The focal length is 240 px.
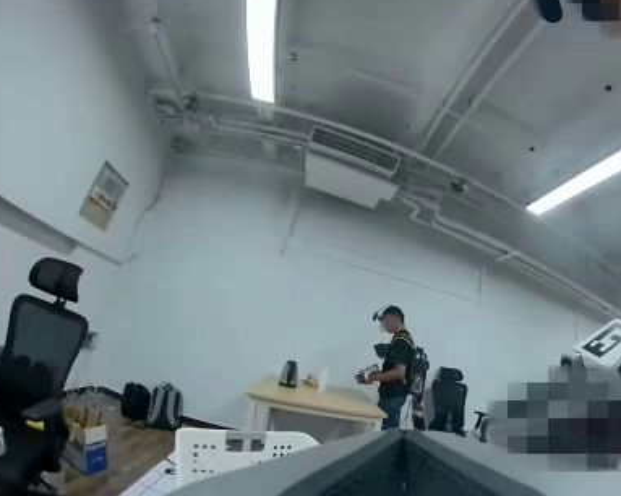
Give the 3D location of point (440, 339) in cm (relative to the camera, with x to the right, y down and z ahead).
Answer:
(155.8, 109.6, 255.0)

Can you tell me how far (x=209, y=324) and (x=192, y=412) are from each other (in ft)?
3.182

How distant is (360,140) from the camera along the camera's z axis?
7.864ft

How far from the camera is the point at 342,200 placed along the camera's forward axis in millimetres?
3197

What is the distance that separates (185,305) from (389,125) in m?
2.917

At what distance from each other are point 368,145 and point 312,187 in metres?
0.892

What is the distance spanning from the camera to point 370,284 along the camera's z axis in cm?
281.4

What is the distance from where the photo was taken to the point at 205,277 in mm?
2825

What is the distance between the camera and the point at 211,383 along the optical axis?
7.947 ft

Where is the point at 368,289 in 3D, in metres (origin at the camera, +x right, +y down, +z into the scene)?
(0.667, 0.472, 2.792)

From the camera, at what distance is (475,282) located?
2830 millimetres

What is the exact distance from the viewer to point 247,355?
99.65 inches

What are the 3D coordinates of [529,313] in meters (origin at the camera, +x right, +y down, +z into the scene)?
(3.291, 0.855, 2.651)

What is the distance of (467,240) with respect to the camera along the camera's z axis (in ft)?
8.515

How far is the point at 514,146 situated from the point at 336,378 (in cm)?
334.3

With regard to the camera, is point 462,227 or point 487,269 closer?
point 462,227

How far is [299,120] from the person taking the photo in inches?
113.18

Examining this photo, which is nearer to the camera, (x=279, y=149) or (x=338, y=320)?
(x=338, y=320)

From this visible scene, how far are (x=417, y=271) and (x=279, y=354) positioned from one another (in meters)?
1.929

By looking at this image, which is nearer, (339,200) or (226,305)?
(226,305)

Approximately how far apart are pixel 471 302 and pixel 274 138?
10.364ft
